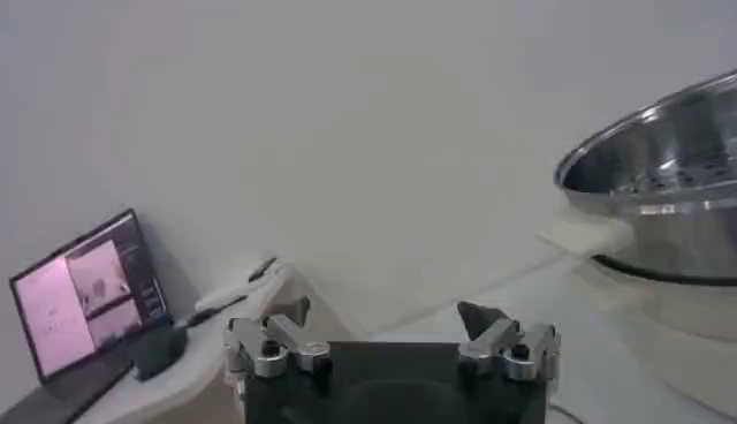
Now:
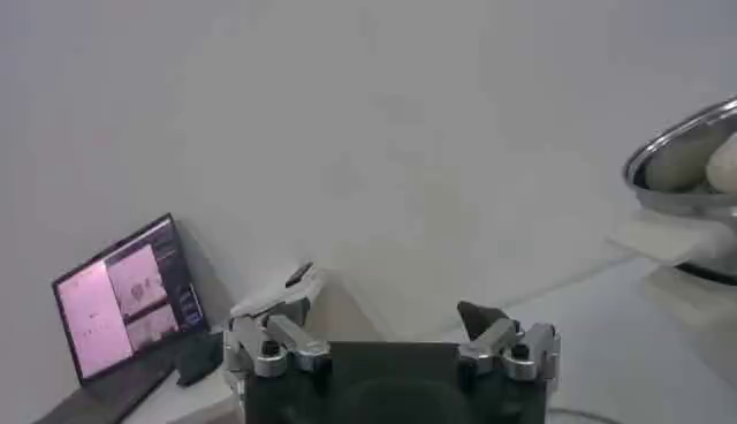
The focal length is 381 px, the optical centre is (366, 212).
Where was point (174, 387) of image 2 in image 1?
[132, 382]
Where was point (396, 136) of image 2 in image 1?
[356, 134]
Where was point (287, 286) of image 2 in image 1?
[250, 280]
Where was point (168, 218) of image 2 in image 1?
[130, 213]
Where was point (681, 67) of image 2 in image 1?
[619, 72]
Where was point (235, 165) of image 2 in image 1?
[198, 161]
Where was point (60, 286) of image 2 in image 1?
[17, 283]
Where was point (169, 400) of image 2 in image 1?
[127, 395]
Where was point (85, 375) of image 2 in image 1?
[46, 372]
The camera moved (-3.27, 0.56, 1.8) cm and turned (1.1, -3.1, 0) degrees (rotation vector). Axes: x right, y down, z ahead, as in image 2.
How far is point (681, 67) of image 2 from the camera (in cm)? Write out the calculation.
Same point in image 1: (619, 72)
Lens distortion: small
With the camera's turn undone = (619, 72) rotated by (-1.1, 3.1, 0) degrees = (648, 75)
Parallax in x = 648 - 681 = -33 px
Pixels from centre = 648 - 366 = 282 px
Depth = (focal length * move right - pixels from centre * move ahead) / parallax = (381 * (-3.27) - 282 * 1.8) / (-33) = (-1245.87 - 507.6) / (-33) = -1753.47 / (-33) = 53.1 cm
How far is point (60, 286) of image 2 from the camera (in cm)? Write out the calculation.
Same point in image 1: (17, 283)
Lens distortion: small
With the camera's turn undone = (17, 283) rotated by (-1.1, 3.1, 0) degrees = (52, 287)
Parallax in x = 52 - 60 = -8 px, too small to triangulate
Depth by eye ≈ 86.9 cm
